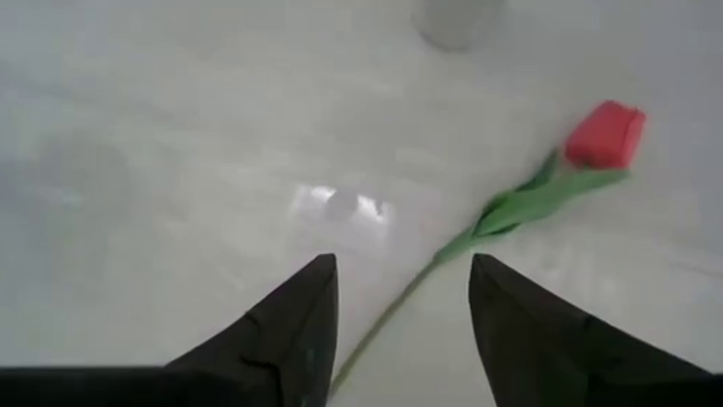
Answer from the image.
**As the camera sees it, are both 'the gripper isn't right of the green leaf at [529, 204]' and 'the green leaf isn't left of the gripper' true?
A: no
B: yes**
B

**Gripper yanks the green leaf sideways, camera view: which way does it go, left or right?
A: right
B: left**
B

